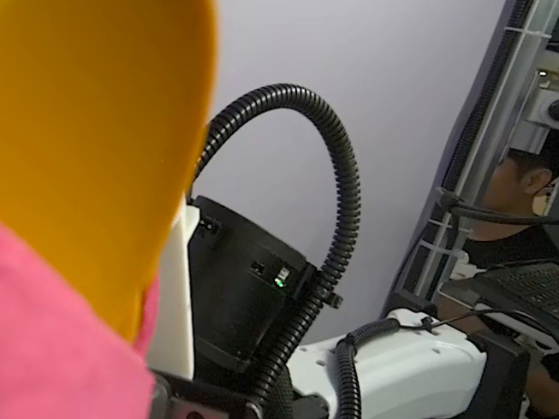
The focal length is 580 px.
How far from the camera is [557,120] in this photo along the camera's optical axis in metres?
0.773

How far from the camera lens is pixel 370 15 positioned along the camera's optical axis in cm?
70.5

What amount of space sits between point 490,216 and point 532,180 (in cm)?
19.3

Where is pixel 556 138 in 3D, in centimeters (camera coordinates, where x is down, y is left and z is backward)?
(-7.4, -28.5, -81.1)

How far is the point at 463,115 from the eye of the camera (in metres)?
0.778

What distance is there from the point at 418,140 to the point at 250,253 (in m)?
0.537

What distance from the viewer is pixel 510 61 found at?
2.465ft

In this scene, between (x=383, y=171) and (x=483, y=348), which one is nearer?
(x=483, y=348)

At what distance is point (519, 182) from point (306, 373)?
20.54 inches

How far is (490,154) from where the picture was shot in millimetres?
774

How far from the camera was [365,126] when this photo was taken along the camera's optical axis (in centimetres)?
74.0

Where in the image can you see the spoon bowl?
[52, 132]

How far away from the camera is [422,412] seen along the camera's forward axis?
16.98 inches

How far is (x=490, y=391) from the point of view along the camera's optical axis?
466 mm

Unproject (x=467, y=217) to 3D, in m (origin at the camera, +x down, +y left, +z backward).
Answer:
(0.008, -0.184, -0.745)

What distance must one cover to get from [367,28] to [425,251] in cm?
25.6

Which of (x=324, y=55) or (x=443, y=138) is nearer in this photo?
(x=324, y=55)
